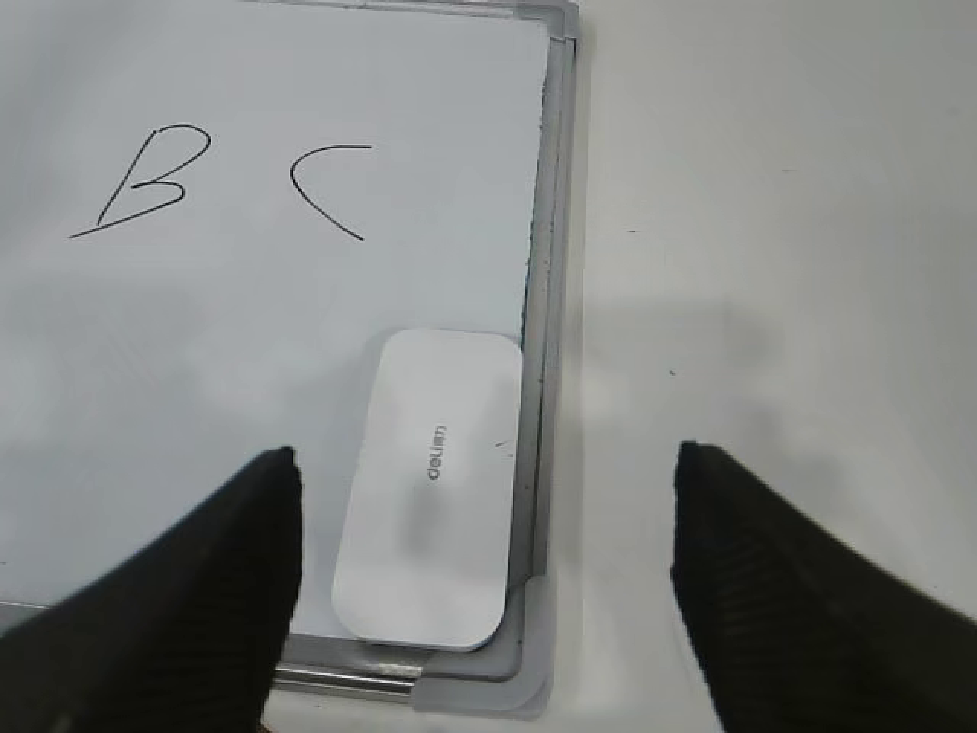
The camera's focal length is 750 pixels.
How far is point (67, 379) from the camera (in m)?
0.346
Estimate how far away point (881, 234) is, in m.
0.419
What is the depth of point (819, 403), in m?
0.356
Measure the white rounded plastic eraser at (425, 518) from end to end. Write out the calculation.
Physical span ≈ 13.3 cm
Edges: (414, 644), (442, 329)
Apparent span = √((442 − 414)² + (644 − 329)²) = 316 px
